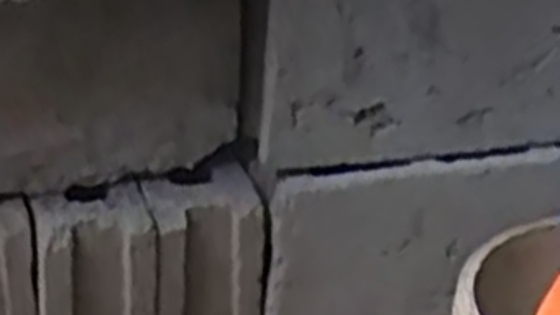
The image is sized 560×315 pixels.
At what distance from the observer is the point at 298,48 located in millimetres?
952

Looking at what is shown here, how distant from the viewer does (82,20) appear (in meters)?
0.875

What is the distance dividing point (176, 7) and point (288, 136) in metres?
0.156

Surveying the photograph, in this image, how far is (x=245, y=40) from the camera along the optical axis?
3.235 feet

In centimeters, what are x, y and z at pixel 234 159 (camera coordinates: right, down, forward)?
(-4.3, 0.2, 104.6)

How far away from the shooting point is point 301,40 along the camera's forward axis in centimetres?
95.0

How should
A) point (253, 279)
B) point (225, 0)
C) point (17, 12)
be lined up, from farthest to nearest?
point (253, 279) > point (225, 0) > point (17, 12)

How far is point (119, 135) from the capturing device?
38.58 inches

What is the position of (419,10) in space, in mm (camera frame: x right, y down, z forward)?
(120, -128, 990)

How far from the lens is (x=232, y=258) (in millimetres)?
1017

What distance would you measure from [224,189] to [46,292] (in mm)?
185

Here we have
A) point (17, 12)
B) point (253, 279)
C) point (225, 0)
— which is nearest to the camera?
point (17, 12)

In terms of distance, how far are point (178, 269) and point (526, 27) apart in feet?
1.236

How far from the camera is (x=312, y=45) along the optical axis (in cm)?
95.7

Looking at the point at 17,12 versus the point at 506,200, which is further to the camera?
the point at 506,200

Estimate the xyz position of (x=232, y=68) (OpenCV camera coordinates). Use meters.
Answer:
(-0.042, -0.079, 0.994)

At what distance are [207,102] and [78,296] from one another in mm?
206

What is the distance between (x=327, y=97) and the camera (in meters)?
0.982

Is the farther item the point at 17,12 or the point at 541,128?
the point at 541,128

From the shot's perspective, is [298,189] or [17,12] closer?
[17,12]

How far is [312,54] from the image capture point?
0.960m

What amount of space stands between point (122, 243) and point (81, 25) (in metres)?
0.204

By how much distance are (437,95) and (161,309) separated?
313 millimetres
